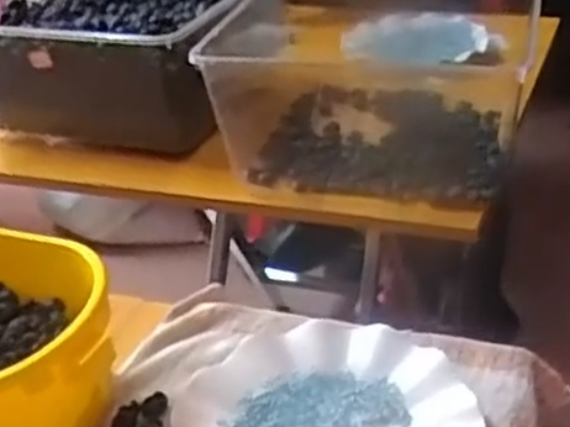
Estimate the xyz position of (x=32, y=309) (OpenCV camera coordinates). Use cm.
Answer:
(-17.3, 6.6, 60.6)

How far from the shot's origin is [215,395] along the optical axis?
575 millimetres

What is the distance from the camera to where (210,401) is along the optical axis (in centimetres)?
57.0

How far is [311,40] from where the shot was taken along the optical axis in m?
1.341

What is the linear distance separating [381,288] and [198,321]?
2.652 ft

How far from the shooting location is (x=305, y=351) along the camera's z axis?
0.612 metres

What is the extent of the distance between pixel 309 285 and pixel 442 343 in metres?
0.788

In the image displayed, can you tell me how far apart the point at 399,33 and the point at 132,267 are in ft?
2.760

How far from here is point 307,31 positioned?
1323 millimetres

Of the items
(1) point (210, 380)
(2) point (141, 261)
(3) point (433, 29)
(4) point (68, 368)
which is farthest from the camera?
(2) point (141, 261)

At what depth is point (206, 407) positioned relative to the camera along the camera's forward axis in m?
0.564

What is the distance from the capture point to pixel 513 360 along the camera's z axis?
23.75 inches

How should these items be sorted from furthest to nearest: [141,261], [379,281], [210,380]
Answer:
[141,261]
[379,281]
[210,380]

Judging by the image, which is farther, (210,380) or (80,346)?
(210,380)

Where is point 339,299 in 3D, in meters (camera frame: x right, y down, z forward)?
(0.090, 0.141, 1.432)

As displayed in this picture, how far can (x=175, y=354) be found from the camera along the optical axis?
0.629 m

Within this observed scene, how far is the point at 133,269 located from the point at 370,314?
555 millimetres

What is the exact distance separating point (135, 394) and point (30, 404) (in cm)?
13.1

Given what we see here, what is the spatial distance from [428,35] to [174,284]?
2.794 feet

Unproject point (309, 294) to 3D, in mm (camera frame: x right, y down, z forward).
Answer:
(39, 131, 1416)

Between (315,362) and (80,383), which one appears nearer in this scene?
(80,383)

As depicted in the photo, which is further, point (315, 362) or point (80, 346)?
point (315, 362)

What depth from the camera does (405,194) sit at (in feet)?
2.701
